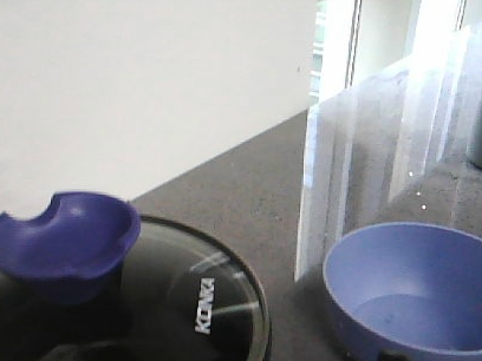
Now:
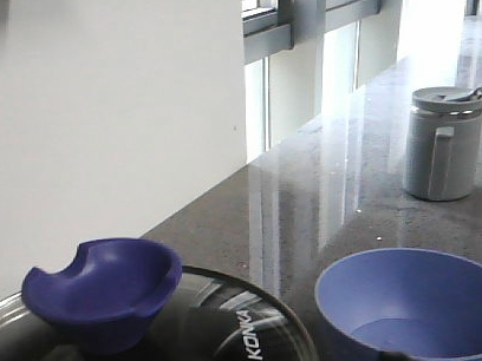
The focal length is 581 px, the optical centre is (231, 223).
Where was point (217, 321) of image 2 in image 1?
[184, 284]
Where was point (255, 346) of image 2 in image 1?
[207, 318]
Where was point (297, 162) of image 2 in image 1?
[359, 112]
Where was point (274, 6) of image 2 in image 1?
out of view
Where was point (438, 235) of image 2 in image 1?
out of view
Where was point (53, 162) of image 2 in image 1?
[95, 92]
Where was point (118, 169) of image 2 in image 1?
[164, 104]
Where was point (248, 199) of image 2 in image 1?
[298, 148]
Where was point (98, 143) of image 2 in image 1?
[144, 76]
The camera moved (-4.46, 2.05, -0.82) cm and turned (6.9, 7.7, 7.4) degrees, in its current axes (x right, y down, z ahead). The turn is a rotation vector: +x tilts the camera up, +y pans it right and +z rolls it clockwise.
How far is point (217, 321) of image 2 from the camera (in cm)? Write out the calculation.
Match in image 1: (184, 284)
Lens distortion: small
Corrected for the turn = (184, 284) rotated by (-6.9, -7.7, -7.4) degrees = (116, 369)
Parallax in x = 116 − 217 = -101 px
Pixels from centre = 116 − 231 = -115 px
Depth = (focal length × move right − pixels from centre × move ahead) / parallax = (581 × (-4.46) − (-115) × (-0.82)) / (-101) = (-2591.26 − 94.3) / (-101) = -2685.56 / (-101) = 26.6 cm
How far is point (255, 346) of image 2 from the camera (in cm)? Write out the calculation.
Match in image 1: (207, 318)
Lens distortion: small
Corrected for the turn = (207, 318) rotated by (-6.9, -7.7, -7.4) degrees = (144, 401)
Parallax in x = 144 − 255 = -111 px
Pixels from centre = 144 − 231 = -87 px
Depth = (focal length × move right − pixels from centre × move ahead) / parallax = (581 × (-4.46) − (-87) × (-0.82)) / (-111) = (-2591.26 − 71.34) / (-111) = -2662.6 / (-111) = 24.0 cm
